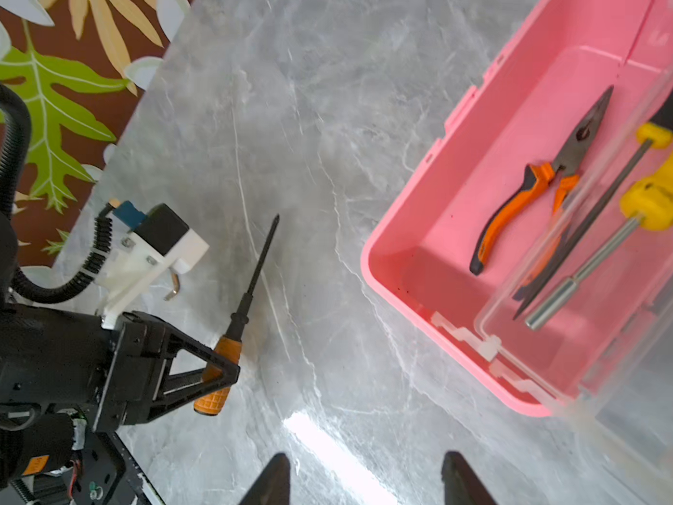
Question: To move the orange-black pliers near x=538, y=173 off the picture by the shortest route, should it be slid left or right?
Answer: Right

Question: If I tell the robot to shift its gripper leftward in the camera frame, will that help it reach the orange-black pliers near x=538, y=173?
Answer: No

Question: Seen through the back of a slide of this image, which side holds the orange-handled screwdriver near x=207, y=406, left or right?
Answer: Right

